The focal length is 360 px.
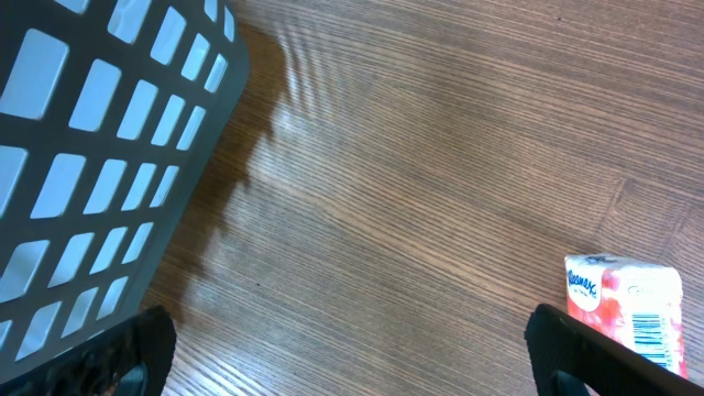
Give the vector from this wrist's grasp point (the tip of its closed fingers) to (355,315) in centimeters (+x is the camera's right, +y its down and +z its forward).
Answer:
(0.3, 4.3, 14.0)

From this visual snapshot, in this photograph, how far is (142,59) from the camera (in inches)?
5.66

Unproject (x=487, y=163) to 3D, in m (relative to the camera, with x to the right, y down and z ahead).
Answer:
(0.085, -0.022, 0.224)

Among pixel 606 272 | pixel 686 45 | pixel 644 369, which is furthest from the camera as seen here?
pixel 686 45

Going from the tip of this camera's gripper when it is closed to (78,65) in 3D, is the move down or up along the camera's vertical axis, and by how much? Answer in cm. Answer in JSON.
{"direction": "up", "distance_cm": 7.9}

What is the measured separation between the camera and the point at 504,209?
222 millimetres

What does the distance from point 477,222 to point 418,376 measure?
0.105 m

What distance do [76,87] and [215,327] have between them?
0.601 feet

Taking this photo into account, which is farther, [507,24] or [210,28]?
[507,24]

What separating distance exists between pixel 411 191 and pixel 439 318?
0.270 ft

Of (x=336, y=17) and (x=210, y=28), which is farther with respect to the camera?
(x=336, y=17)

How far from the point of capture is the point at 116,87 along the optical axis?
0.450 ft

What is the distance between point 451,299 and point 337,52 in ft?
0.591

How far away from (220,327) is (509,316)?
19.4cm

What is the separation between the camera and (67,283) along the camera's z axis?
6.25 inches

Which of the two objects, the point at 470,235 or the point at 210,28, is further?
the point at 470,235

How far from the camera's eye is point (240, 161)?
252mm

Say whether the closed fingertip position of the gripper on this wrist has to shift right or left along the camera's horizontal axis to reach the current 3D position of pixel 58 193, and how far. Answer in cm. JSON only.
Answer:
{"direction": "left", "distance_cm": 11.0}

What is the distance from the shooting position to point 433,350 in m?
0.226

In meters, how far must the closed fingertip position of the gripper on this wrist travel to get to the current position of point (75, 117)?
0.120

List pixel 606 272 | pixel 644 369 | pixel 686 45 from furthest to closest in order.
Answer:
pixel 686 45 → pixel 606 272 → pixel 644 369

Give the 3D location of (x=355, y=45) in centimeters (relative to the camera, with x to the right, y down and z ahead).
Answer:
(0.2, -10.4, 24.1)

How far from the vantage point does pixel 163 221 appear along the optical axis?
224 mm

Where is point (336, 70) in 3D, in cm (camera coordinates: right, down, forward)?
(-1.1, -8.7, 24.3)

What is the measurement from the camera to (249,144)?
0.251 meters

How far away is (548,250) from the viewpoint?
0.217m

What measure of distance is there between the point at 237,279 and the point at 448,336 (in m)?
0.147
